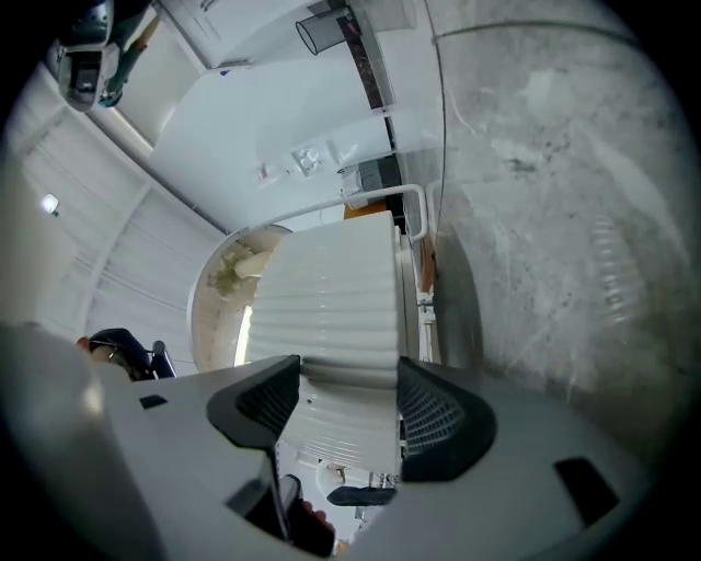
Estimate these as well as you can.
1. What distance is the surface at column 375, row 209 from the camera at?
It's roughly 1.35m from the lens.
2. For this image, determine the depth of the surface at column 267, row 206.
About 1.95m.
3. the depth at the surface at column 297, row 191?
Looks like 1.73m.
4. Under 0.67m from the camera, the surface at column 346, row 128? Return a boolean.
false
